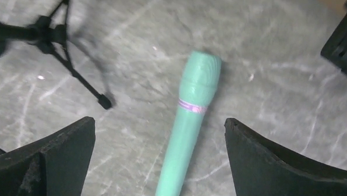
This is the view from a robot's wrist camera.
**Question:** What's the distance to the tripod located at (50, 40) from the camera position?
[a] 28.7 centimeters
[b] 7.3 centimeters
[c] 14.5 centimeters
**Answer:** a

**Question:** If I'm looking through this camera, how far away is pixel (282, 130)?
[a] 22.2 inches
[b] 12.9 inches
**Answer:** b

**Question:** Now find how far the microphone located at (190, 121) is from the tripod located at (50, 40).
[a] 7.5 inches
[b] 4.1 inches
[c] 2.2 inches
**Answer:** a

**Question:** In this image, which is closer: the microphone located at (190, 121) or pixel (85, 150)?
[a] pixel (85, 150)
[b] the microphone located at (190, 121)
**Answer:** a

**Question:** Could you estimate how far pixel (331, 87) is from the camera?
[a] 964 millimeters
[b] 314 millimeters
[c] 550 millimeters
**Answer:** b

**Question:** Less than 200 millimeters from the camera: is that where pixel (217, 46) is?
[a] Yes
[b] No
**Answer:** b

